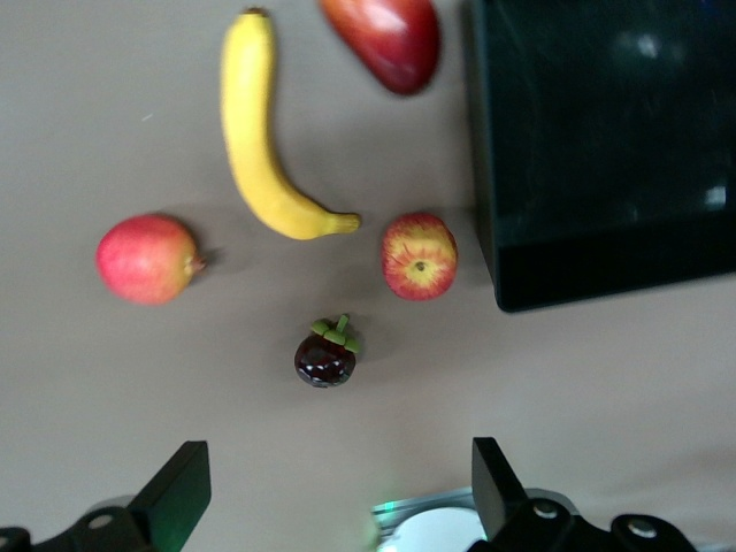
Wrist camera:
- width across the apple near (420,257) (mm): 64
- real distance the box near (598,259) to the banana near (259,151) (mm): 303
- the apple near (420,257) distance from lens (mm): 369
